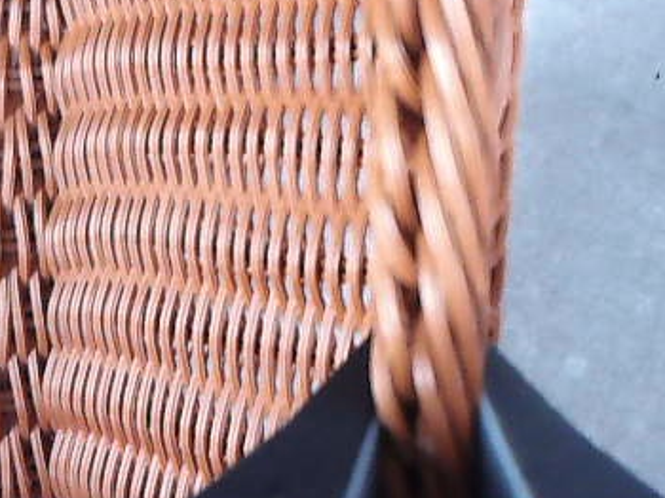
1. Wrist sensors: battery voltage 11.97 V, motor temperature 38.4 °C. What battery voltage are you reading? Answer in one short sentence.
The battery voltage reads 11.97 V.
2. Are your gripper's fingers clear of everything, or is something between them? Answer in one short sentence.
Something is between them: the braided edge of a woven item.
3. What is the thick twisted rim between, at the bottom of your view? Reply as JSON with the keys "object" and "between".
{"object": "thick twisted rim", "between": "two dark gripper fingers"}
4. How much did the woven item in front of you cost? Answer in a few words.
Can't tell from the photo.
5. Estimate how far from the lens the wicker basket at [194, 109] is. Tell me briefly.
19 centimetres from the camera.
